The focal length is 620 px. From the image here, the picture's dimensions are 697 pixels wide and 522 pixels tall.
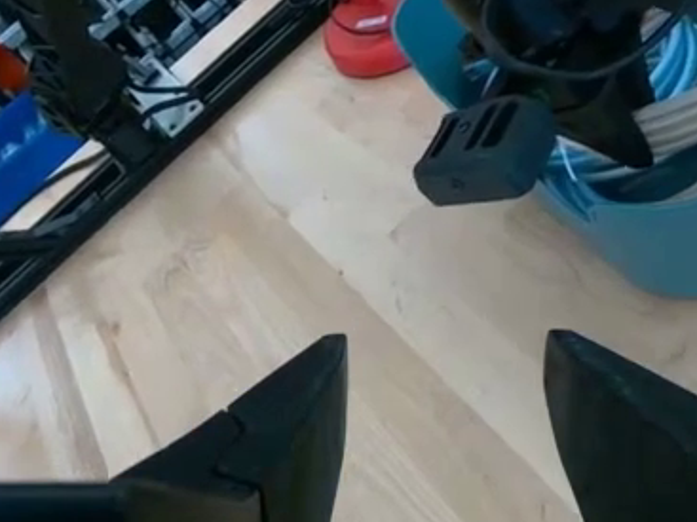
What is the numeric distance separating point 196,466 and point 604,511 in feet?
0.180

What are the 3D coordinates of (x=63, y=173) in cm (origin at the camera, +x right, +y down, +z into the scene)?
(-35.3, -10.9, 78.0)

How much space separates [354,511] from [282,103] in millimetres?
429

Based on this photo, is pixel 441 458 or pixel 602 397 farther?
pixel 441 458

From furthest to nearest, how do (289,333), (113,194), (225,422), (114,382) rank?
(113,194), (114,382), (289,333), (225,422)

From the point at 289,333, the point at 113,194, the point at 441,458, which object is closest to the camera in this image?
the point at 441,458

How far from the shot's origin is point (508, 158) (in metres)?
0.209

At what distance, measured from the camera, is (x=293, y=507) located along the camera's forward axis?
69 millimetres

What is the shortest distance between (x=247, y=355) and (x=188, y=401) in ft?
0.191

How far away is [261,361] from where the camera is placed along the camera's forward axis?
0.469 m

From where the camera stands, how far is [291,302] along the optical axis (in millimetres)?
486

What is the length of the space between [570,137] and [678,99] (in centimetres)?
5.1

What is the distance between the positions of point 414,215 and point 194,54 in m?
0.466

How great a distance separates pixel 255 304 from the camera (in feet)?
1.658

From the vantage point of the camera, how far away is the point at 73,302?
63.5 cm

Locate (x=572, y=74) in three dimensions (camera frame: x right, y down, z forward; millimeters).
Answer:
(87, -72, 231)

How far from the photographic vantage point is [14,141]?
2388 millimetres

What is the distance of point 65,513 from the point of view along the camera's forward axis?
3.6cm

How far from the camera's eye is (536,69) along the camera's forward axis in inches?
9.23

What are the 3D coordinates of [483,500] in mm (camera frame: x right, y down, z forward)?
(75, 132, 336)

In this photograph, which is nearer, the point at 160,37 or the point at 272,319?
the point at 272,319

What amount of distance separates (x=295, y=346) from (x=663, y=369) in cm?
25.2

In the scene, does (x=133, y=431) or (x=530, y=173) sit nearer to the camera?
(x=530, y=173)
